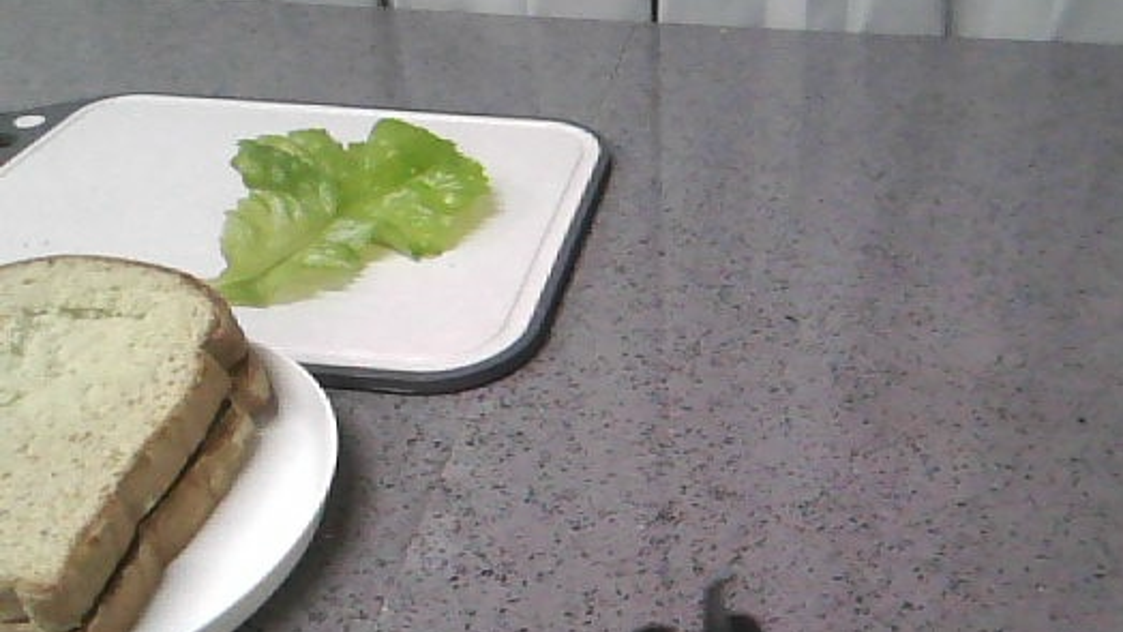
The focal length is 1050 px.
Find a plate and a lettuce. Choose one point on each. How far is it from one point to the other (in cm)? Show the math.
Plate: at (253, 536), depth ≈ 34.9 cm
Lettuce: at (326, 204), depth ≈ 49.3 cm
Difference across the image ≈ 14.0 cm
Depth difference = 49.3 − 34.9 = 14.4 cm
Distance = √(difference across the image² + depth difference²) = √(14.0² + 14.4²) = 20.1 cm
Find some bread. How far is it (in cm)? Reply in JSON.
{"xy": [125, 358], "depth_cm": 34.0}
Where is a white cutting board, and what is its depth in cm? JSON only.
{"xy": [131, 176], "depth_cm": 54.7}
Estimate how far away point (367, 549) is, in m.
0.35
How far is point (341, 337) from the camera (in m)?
0.44
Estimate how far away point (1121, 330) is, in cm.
45.7
